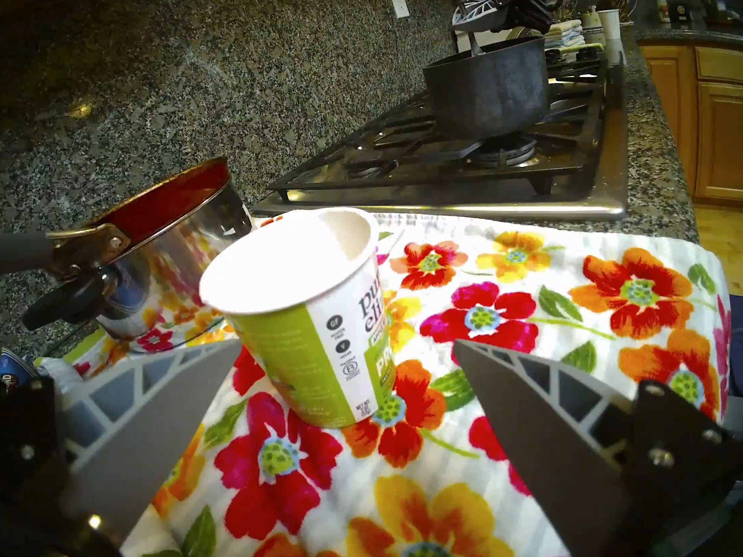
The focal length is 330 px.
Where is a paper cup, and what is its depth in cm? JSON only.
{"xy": [311, 355], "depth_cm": 13.2}
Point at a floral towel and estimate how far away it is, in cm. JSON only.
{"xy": [410, 496], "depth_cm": 12.9}
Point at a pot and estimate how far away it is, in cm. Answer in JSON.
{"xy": [129, 269], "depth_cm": 23.9}
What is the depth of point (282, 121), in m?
0.65
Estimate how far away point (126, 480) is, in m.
0.06
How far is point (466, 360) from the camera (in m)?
0.10
